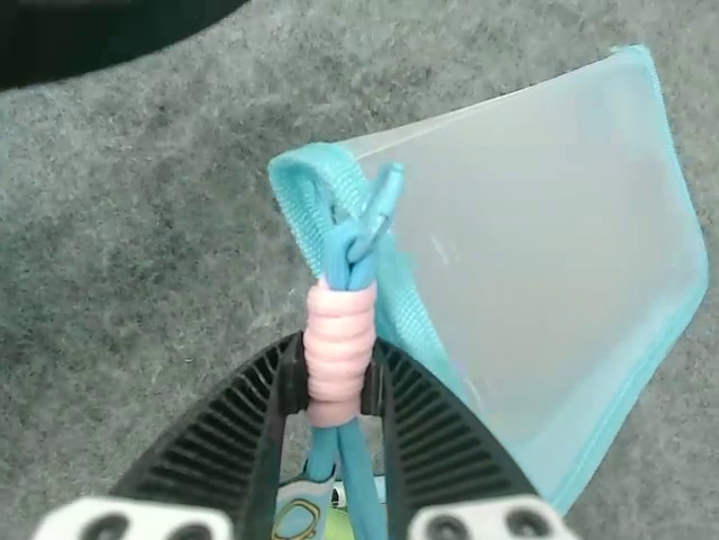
Along the viewing direction, how far away is the spot at pixel (266, 158)? Roughly is fine. -> I'd say 23 centimeters.
Range to the spot at pixel (215, 221)? Roughly is fine. -> Its depth is about 23 centimeters.
How far off is the spot at pixel (118, 444) from whoever took this picture? Roughly is fine. -> Close to 21 centimeters.
Quick one: depth of the spot at pixel (676, 326)? Roughly is fine. -> 26 centimeters or so.
Please determine how far apart the spot at pixel (266, 158) and the spot at pixel (215, 221) are. Roughly is fine. -> Close to 4 centimeters.
Let me know the depth of the spot at pixel (116, 214). Roughly is fine. -> Somewhere near 22 centimeters.
